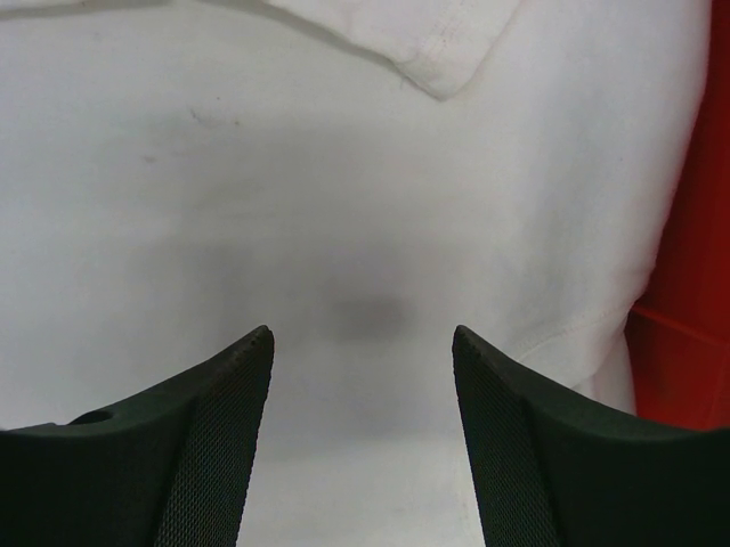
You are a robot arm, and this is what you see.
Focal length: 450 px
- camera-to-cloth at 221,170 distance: 6.6 inches.
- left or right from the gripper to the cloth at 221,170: Left.
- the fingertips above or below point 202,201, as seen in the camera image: Below.
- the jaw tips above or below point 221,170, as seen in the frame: Below.
